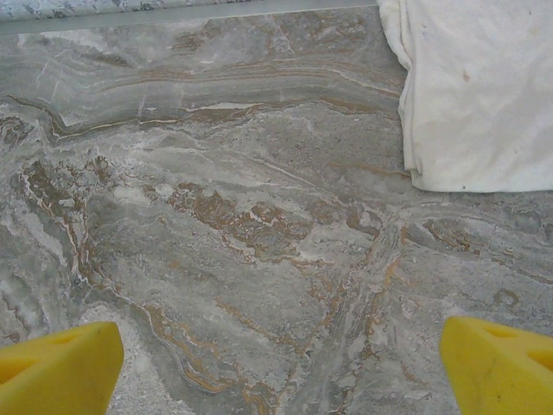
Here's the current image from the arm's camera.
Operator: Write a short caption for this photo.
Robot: Open yellow gripper above a marbled surface with white cloth
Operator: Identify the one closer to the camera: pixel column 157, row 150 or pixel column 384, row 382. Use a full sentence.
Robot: Of pixel column 384, row 382 and pixel column 157, row 150, the one nearer the lens is pixel column 384, row 382.
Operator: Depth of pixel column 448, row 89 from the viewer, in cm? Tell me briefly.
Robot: Pixel column 448, row 89 sits 25.9 cm from the camera.
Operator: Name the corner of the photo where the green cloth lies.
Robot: Top right, but the cloth is white
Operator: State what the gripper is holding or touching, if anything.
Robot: Nothing; the gripper is open and empty
